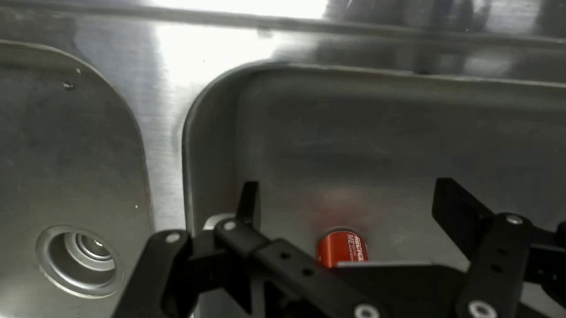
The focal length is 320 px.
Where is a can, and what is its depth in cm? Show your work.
Pixel: (341, 247)
Endpoints: (316, 251), (365, 242)
Apparent size = √((365 - 316)² + (251 - 242)²) = 50 px
Real size ≈ 5.2 cm
Depth = focal length × real size / apparent size = 320 × 5.2 / 50 = 33.3 cm
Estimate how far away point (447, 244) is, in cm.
33.6
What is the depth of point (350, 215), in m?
0.331
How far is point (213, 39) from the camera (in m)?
0.149
